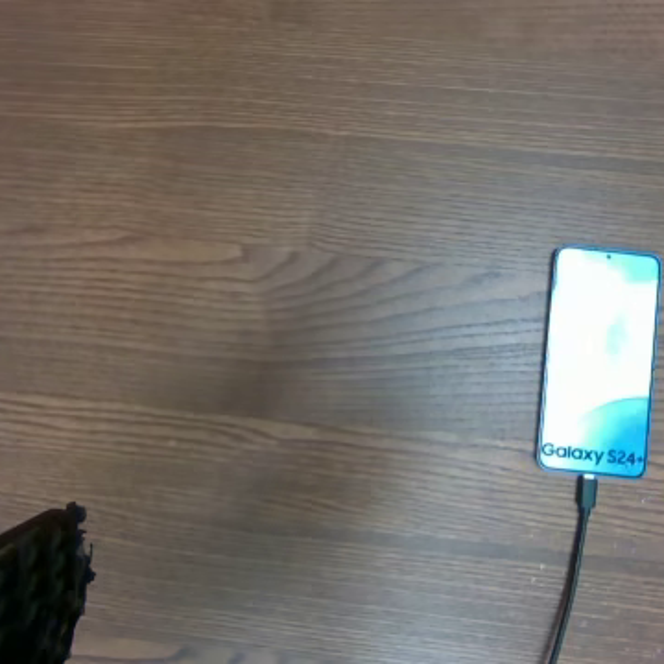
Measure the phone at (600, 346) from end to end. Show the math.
Real span ~ 15.6 cm
Edges: (590, 472), (608, 250)
Span in pixels = sqrt((608 - 590)**2 + (472 - 250)**2) = 223 px
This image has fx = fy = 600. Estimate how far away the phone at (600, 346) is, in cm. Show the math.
Distance from the camera = focal length * real span / span in pixels = 600 * 15.6 / 223 = 42.0 cm
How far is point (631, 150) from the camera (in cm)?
43.8
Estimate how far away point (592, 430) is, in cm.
41.5
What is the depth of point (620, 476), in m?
0.415
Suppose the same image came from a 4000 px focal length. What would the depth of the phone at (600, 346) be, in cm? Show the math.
Distance from the camera = focal length * real span / span in pixels = 4000 * 15.6 / 223 = 279.8 cm
